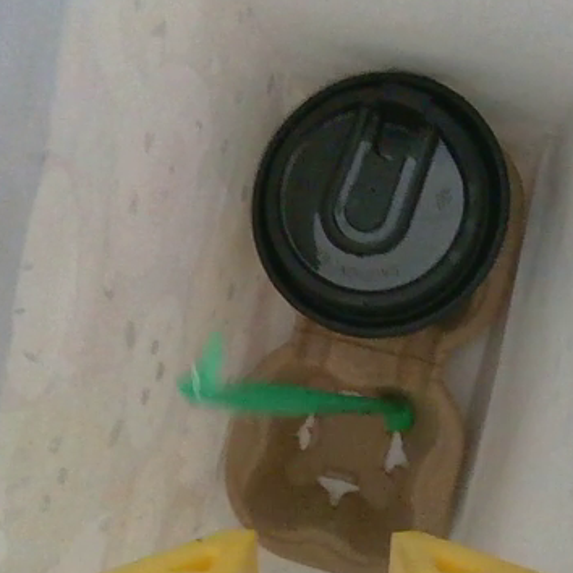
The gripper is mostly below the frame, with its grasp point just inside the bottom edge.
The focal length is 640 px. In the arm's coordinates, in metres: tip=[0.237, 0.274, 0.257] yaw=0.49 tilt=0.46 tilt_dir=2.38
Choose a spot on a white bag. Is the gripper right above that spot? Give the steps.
White bag: pixel (109, 267)
Going straight down, the gripper lands at: (389, 388)
Gap right in the picture ≈ -0.063 m
Gap up in the picture ≈ 0.047 m
Picture right, in the arm's axes = (cos(yaw), sin(yaw)) = (cos(0.49), sin(0.49)) = (0.882, 0.471)
Picture up, in the arm's axes = (-sin(yaw), cos(yaw)) = (-0.471, 0.882)
Move = gap right · picture right + gap up · picture up = -0.063 · (0.882, 0.471) + 0.047 · (-0.471, 0.882) = (-0.078, 0.012) m
New position = tip + move = (0.237, 0.274) + (-0.078, 0.012) = (0.159, 0.286) m
Distance to move = √((-0.078)² + 0.012²) = 0.079 m
Lined up (within 0.02 m)? 0.079 ≥ 0.02, so no
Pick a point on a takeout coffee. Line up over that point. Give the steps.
Takeout coffee: pixel (384, 227)
Going straight down, the gripper lands at: (389, 388)
Gap right in the picture ≈ 0.001 m
Gap up in the picture ≈ 0.064 m
Picture right, in the arm's axes = (cos(yaw), sin(yaw)) = (cos(0.49), sin(0.49)) = (0.882, 0.471)
Picture up, in the arm's axes = (-sin(yaw), cos(yaw)) = (-0.471, 0.882)
Move = gap right · picture right + gap up · picture up = 0.001 · (0.882, 0.471) + 0.064 · (-0.471, 0.882) = (-0.029, 0.057) m
New position = tip + move = (0.237, 0.274) + (-0.029, 0.057) = (0.208, 0.331) m
Distance to move = √((-0.029)² + 0.057²) = 0.064 m
Lined up before moving (within 0.02 m)? 0.064 ≥ 0.02, so no
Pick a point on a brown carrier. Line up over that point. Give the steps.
Brown carrier: pixel (343, 502)
Going straight down, the gripper lands at: (389, 388)
Gap right in the picture ≈ -0.023 m
Gap up in the picture ≈ -0.058 m
Picture right, in the arm's axes = (cos(yaw), sin(yaw)) = (cos(0.49), sin(0.49)) = (0.882, 0.471)
Picture up, in the arm's axes = (-sin(yaw), cos(yaw)) = (-0.471, 0.882)
Move = gap right · picture right + gap up · picture up = -0.023 · (0.882, 0.471) + (-0.058) · (-0.471, 0.882) = (0.007, -0.062) m
New position = tip + move = (0.237, 0.274) + (0.007, -0.062) = (0.244, 0.212) m
Distance to move = √(0.007² + (-0.062)²) = 0.062 m
Lined up before moving (within 0.02 m)? 0.062 ≥ 0.02, so no
